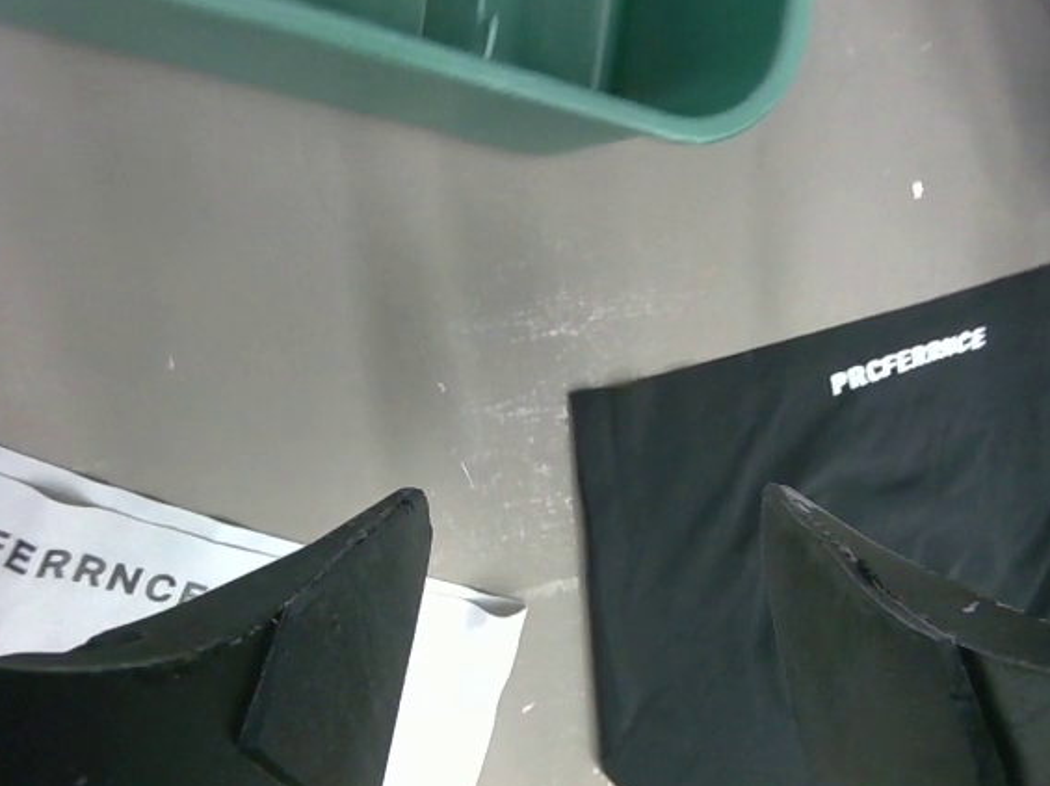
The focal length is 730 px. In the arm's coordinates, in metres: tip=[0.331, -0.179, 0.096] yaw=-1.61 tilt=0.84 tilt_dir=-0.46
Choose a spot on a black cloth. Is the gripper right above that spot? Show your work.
Black cloth: at (969, 424)
Spot straight below the gripper: (482, 445)
Offset right in the picture ~ 0.212 m
Offset up in the picture ~ -0.007 m (as if seen from straight overhead; perspective puts the point's pixel above the landing spot)
Picture right, in the arm's axes = (cos(yaw), sin(yaw)) = (cos(-1.61), sin(-1.61)) = (-0.039, -0.999)
Picture up, in the arm's axes = (-sin(yaw), cos(yaw)) = (0.999, -0.039)
Move = offset right * picture right + offset up * picture up = 0.212 * (-0.039, -0.999) + (-0.007) * (0.999, -0.039) = (-0.015, -0.212) m
Goal = tip + move = (0.331, -0.179) + (-0.015, -0.212) = (0.316, -0.391) m
Distance to move = sqrt((-0.015)**2 + (-0.212)**2) = 0.213 m
Lined up (within 0.02 m)? 0.213 >= 0.02, so no
